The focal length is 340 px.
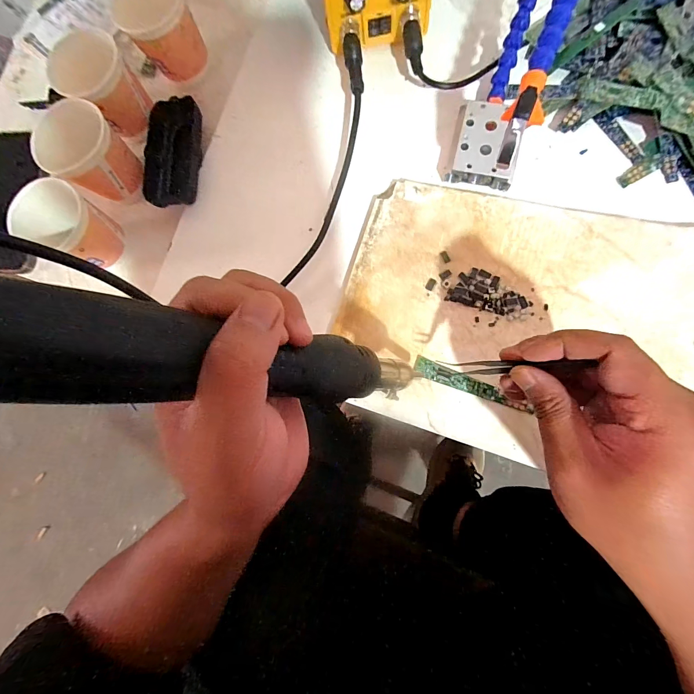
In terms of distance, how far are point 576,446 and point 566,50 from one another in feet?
1.165

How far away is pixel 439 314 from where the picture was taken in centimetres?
29.9

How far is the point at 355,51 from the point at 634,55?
23.9cm

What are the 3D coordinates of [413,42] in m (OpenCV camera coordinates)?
(0.060, -0.274, 0.309)

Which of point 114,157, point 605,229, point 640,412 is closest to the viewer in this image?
point 640,412

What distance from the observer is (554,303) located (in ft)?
0.952

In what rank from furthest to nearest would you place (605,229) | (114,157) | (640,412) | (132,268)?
1. (132,268)
2. (114,157)
3. (605,229)
4. (640,412)

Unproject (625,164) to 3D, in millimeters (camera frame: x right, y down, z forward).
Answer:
(248, -162, 305)

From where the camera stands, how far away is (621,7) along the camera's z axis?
0.303 m

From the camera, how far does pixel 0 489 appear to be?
113.9 cm

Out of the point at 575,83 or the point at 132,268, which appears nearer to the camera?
the point at 575,83

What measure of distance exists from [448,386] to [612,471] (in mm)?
136

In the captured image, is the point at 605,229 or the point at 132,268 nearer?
the point at 605,229

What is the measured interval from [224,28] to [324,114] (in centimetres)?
17.1

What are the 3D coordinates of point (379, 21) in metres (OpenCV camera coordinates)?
(0.029, -0.298, 0.314)

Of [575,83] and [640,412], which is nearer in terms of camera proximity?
[640,412]

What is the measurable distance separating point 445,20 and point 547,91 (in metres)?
0.128

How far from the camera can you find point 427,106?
0.336 metres

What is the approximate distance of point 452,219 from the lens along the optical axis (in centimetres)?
30.6

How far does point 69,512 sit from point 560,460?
56.16 inches

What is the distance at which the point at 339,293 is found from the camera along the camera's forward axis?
12.63 inches

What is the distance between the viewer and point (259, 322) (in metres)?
0.129

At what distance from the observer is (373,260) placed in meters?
0.311
